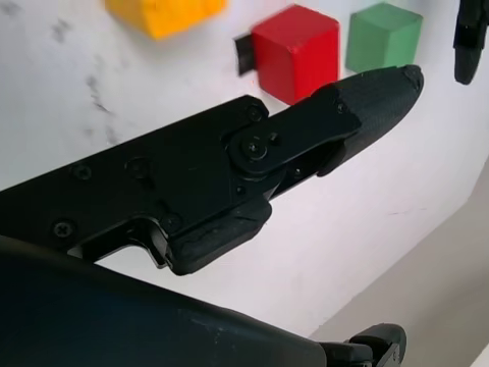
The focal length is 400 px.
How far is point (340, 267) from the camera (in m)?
0.68
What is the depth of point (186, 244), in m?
0.08
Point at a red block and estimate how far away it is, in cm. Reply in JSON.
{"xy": [296, 42], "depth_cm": 26.5}
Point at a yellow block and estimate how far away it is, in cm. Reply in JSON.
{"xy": [160, 18], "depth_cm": 19.1}
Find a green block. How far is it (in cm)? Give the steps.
Position in the image: (384, 30)
Endpoints: (350, 35), (416, 42)
Size in the image = √((416 - 350)² + (42 - 35)²) = 66 px
True size ≈ 6.0 cm
Depth = focal length · true size / size in the image = 400 · 6.0 / 66 = 36.4 cm
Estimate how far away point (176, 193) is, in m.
0.08
